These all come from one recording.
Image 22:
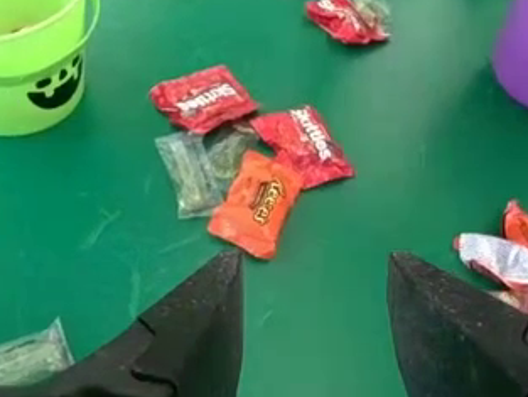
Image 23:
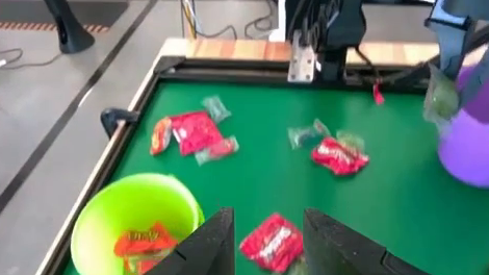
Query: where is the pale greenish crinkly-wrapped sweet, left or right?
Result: right
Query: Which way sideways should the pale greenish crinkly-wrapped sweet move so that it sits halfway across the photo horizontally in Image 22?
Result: right
